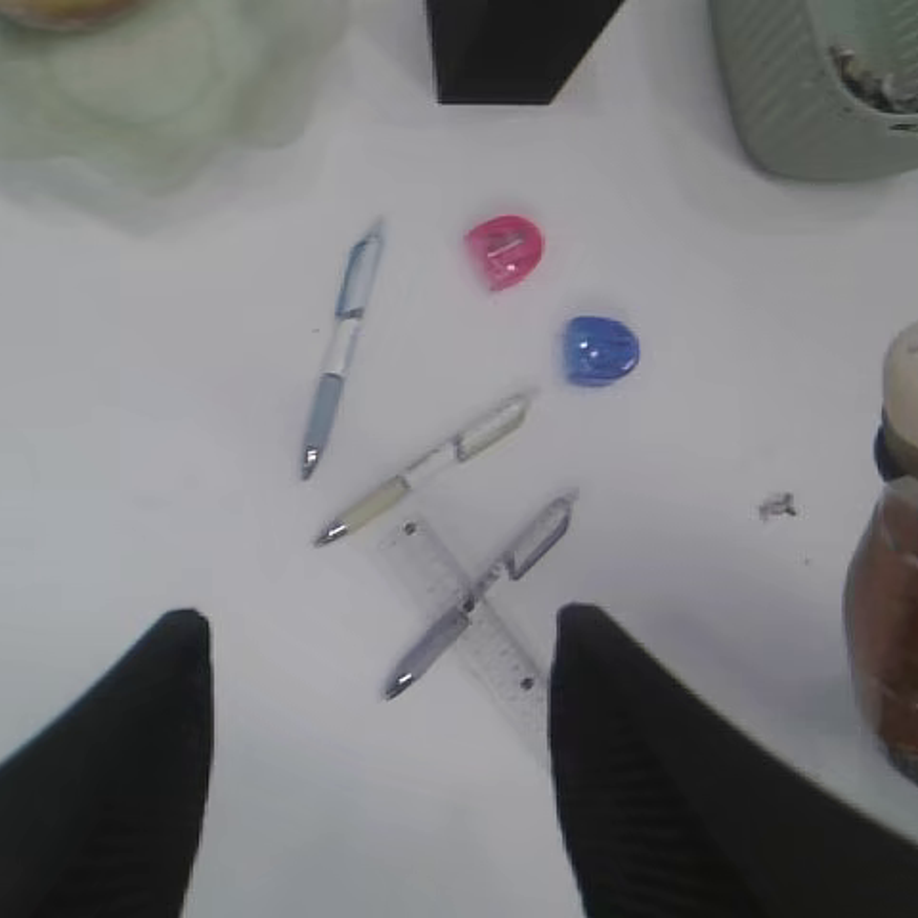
Input: Verify: width of the pink sharpener at [507, 243] > 6 cm?
Output: no
Input: Guess how far the pink sharpener at [507, 243] is from the lens.
Output: around 51.6 cm
Input: how far apart the pen at [368, 253] and the pink sharpener at [507, 243]
Output: around 7.8 cm
Input: Say the depth of the ruler at [414, 553].
Output: around 47.8 cm
